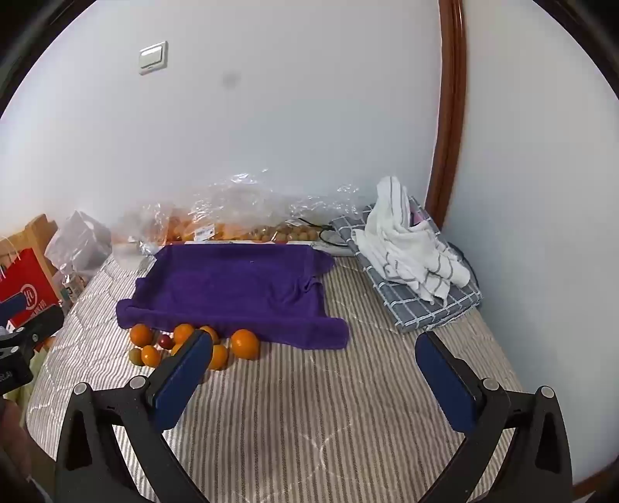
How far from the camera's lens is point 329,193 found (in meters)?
0.51

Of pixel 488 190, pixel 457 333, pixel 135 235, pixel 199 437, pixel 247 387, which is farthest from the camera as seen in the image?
pixel 135 235

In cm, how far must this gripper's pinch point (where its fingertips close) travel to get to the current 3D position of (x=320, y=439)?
19.3

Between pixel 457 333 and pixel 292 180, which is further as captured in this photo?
pixel 292 180

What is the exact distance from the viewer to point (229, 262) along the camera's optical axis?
48.4 cm

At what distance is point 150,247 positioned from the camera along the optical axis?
48.0 cm

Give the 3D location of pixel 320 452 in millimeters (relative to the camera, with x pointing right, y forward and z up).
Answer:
(8, 209, -215)

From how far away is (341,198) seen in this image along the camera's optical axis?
516 millimetres

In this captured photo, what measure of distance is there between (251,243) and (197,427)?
0.38 metres

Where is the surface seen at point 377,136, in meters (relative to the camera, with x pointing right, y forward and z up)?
(0.166, 0.544, 0.332)

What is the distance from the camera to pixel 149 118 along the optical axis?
0.43m

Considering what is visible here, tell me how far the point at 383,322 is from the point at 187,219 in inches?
19.70

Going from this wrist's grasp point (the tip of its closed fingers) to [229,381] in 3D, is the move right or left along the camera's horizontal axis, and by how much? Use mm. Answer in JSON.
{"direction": "left", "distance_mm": 115}

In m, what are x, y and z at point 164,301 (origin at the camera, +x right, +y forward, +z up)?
(-0.279, 0.379, -0.071)

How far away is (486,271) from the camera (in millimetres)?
467

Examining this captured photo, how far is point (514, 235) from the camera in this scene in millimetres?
370

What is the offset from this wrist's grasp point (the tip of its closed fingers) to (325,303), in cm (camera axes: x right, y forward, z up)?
(1.9, 28.5, -3.3)

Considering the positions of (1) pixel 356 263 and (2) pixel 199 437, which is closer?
(2) pixel 199 437

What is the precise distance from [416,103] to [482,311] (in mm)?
565

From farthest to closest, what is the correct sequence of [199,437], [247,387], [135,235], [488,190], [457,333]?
[135,235]
[488,190]
[457,333]
[247,387]
[199,437]

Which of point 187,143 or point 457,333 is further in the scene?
point 187,143

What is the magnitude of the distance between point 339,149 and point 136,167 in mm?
576

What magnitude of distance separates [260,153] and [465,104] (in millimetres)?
570

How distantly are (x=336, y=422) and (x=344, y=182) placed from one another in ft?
1.80

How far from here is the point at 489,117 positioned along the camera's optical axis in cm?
37.1

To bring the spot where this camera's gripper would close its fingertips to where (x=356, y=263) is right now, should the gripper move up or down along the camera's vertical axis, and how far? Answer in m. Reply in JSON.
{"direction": "up", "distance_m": 0.036}

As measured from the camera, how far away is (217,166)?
54.1 centimetres
